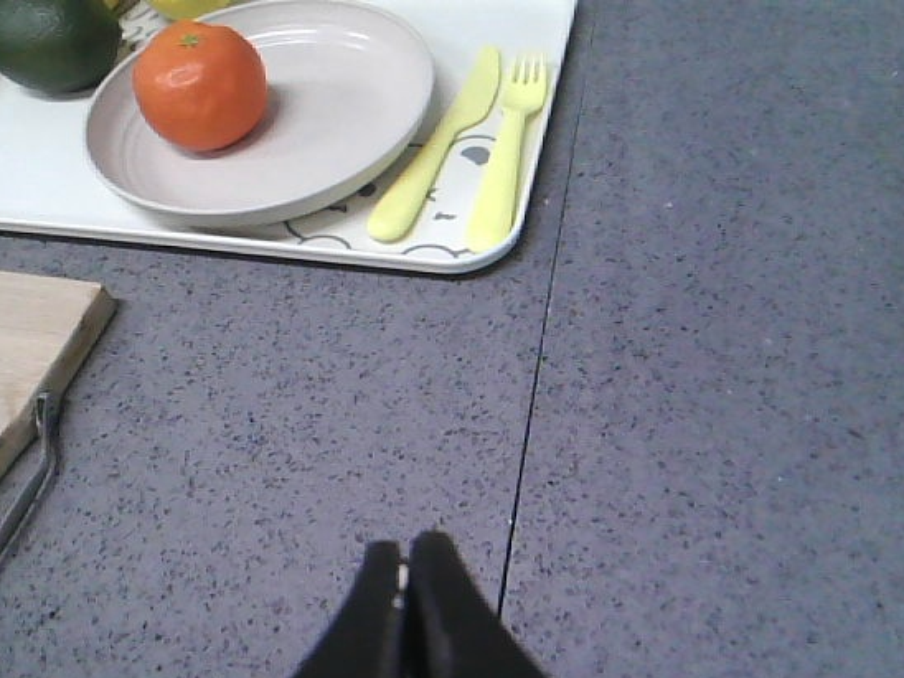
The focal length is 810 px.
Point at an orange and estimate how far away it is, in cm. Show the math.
Pixel: (198, 78)
Opposite edges: (155, 130), (246, 39)
Apparent size = √((246 - 155)² + (130 - 39)²) = 129 px
True size ≈ 7.0 cm
Depth = focal length · true size / apparent size = 810 · 7.0 / 129 = 44.0 cm
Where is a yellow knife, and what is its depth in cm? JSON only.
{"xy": [393, 218], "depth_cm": 41.1}
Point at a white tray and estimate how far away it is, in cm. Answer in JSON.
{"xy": [0, 164], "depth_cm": 49.1}
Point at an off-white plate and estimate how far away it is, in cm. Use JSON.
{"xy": [348, 66], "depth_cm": 51.2}
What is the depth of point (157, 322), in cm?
39.9
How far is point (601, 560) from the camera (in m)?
0.298
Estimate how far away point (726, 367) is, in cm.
34.5
